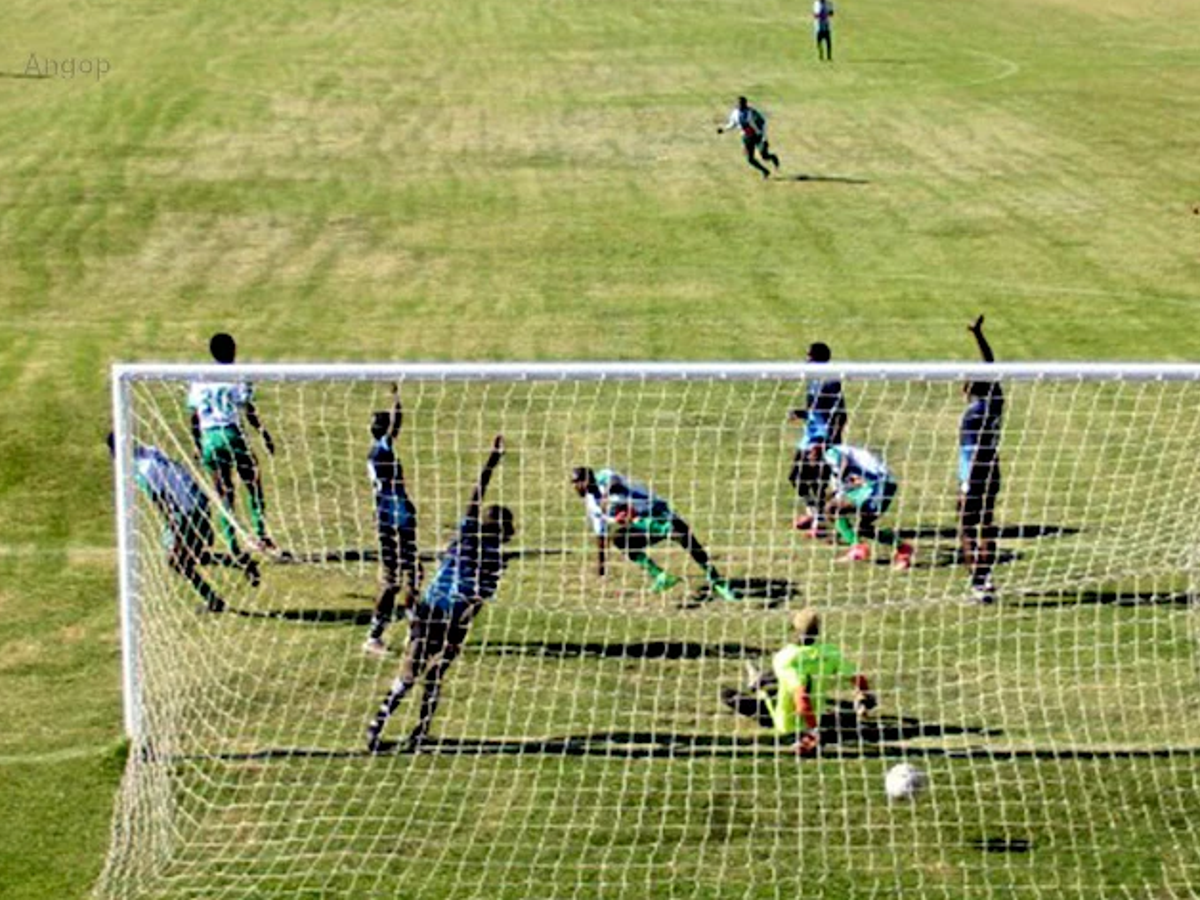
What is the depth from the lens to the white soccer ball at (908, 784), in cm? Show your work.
Edges: (883, 782), (928, 782)
Actual span parallel to the image plane: about 31.1 cm
Apparent span = 928 - 883 = 45 px
Focal length: about 2300 px
Distance = focal length * actual span / apparent span = 2300 * 31.1 / 45 = 1589.6 cm
